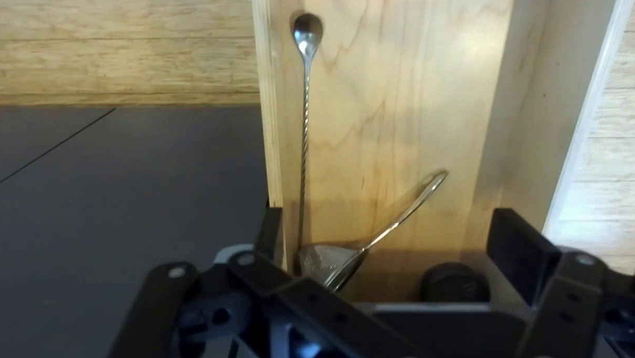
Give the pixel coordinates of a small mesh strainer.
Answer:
[332,259]

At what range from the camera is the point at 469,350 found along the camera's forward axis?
8.4cm

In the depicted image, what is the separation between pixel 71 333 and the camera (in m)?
0.324

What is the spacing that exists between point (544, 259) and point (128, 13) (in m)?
1.023

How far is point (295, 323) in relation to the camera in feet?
0.283

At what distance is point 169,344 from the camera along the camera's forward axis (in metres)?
0.082

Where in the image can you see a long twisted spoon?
[306, 105]

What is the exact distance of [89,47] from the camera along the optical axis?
938mm

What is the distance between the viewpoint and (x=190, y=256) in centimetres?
41.3

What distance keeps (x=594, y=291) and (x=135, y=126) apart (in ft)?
2.709

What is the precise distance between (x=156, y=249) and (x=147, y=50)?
2.278 ft

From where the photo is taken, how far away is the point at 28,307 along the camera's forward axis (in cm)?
35.0

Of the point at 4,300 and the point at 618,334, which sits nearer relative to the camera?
the point at 618,334

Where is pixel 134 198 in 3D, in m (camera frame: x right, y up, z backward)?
(-0.252, -0.027, -0.524)

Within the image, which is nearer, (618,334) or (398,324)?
(398,324)

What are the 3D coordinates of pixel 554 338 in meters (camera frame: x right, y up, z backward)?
(0.047, -0.032, -0.077)

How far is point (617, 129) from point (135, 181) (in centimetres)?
117.6

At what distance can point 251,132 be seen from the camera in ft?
2.464
